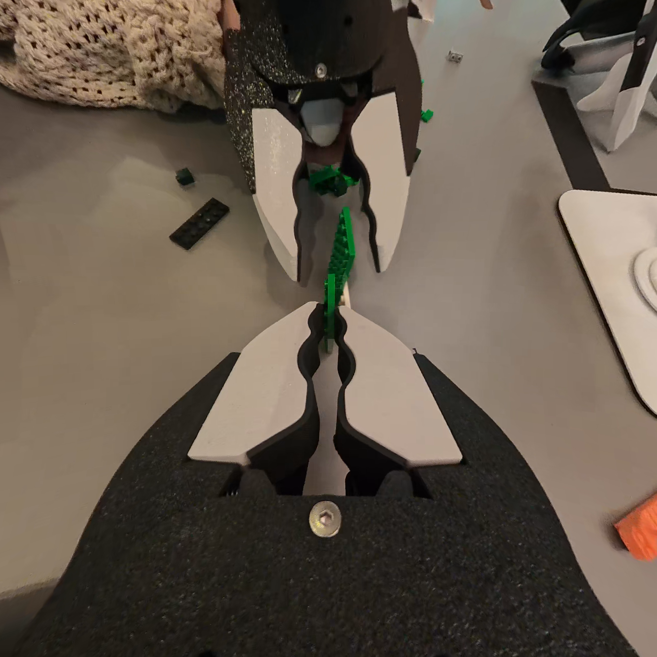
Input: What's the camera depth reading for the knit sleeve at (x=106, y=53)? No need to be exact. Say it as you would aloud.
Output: Eight inches
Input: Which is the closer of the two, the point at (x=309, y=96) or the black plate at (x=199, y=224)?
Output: The point at (x=309, y=96)
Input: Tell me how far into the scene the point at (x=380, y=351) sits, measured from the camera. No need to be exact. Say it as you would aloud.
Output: Four inches
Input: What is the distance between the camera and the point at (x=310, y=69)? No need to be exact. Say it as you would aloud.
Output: Five inches
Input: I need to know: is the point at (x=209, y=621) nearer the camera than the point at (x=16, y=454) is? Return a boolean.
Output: True
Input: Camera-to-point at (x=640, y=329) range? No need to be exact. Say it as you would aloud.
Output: Nine inches
